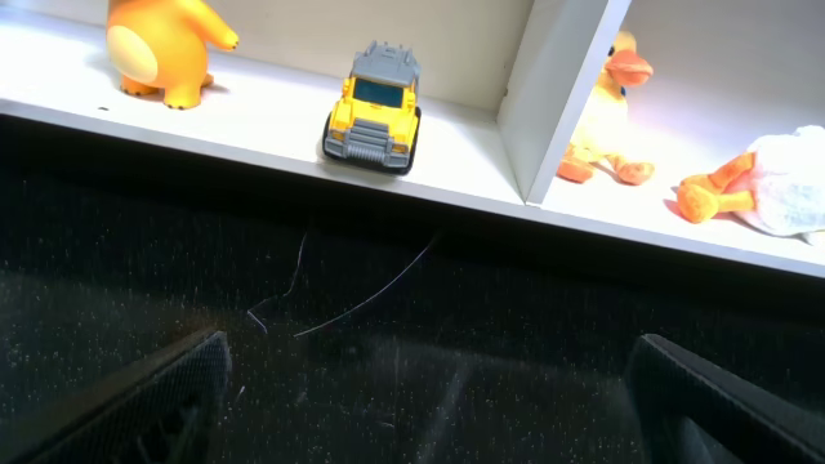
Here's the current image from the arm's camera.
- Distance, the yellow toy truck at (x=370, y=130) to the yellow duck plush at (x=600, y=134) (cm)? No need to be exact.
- about 21 cm
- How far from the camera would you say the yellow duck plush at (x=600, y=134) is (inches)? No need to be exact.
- about 14 in
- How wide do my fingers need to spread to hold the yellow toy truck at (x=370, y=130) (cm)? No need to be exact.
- about 5 cm
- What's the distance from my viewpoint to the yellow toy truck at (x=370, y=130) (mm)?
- about 260 mm
